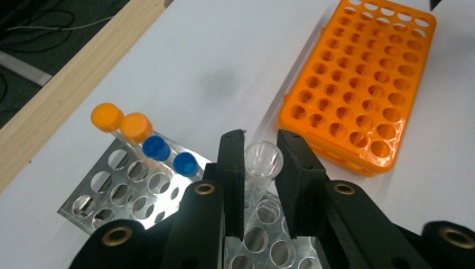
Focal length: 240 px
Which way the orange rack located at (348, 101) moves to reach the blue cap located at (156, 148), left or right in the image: left.
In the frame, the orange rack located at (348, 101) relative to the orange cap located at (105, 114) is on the right.
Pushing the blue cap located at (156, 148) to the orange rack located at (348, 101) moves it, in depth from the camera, farther
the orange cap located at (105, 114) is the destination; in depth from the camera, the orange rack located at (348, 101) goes closer
